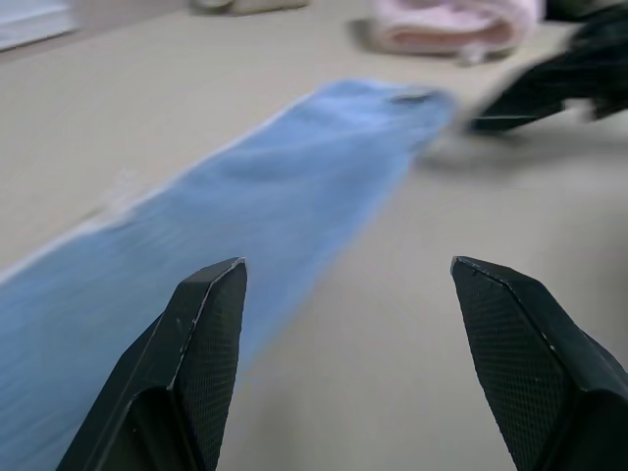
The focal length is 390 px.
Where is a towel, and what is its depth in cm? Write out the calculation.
Pixel: (472, 29)
Opposite edges: (373, 32), (532, 32)
Size in the image = 532 − 373 = 159 px
Actual size ≈ 16.2 cm
Distance = focal length × actual size / size in the image = 390 × 16.2 / 159 = 39.7 cm
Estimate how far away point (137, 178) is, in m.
0.228
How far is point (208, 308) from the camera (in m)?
0.072
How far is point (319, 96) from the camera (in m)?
0.317
